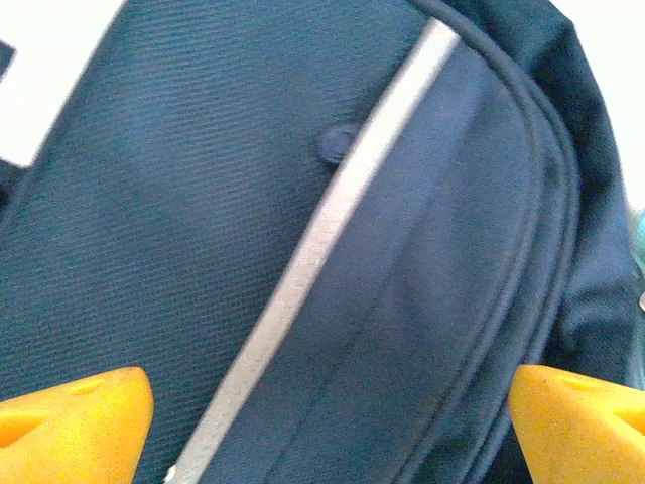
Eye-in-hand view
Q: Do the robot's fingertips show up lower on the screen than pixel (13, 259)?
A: Yes.
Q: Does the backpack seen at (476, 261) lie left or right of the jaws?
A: Right!
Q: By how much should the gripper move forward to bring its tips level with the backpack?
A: Still 4.1 cm.
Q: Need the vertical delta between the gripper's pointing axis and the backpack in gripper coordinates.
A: Shift 1.1 cm up to line up.
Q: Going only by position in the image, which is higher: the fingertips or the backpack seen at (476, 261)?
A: The backpack seen at (476, 261) is higher in the image.
